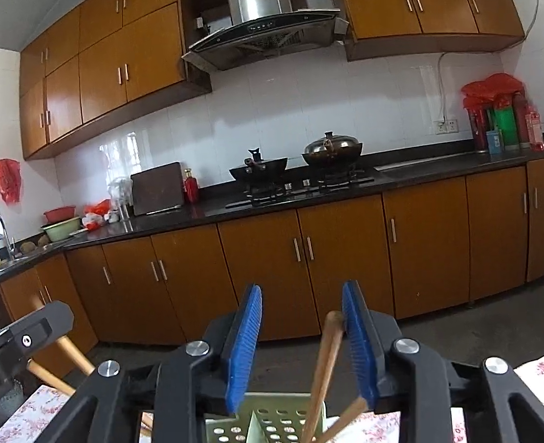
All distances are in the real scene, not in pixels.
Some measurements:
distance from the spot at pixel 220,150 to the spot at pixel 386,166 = 103.2 cm.
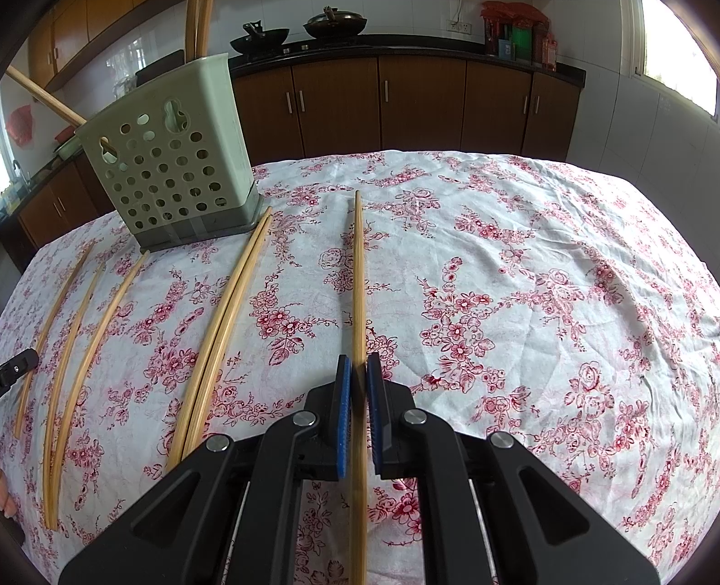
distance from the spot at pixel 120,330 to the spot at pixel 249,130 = 127.9 cm.
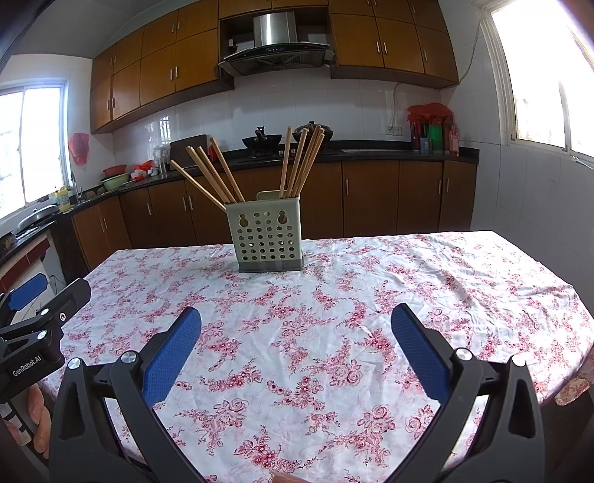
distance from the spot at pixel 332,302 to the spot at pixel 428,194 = 151.9 cm.
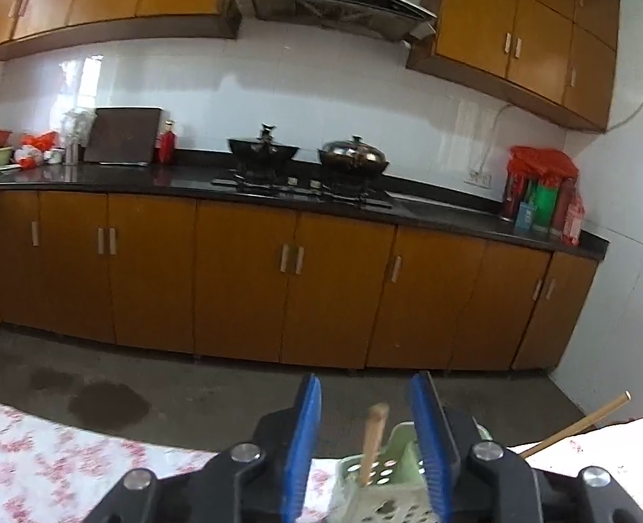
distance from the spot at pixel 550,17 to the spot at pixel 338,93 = 119.2 cm.
